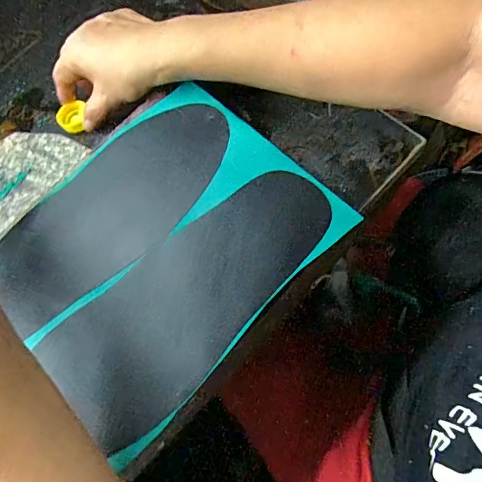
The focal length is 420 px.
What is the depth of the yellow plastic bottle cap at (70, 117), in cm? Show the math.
Endpoints: (74, 100), (74, 134)
Physical size ~ 3.3 cm
Size in pixels = 134 - 100 = 34 px
Distance from the camera = focal length * physical size / size in pixels = 420 * 3.3 / 34 = 40.8 cm
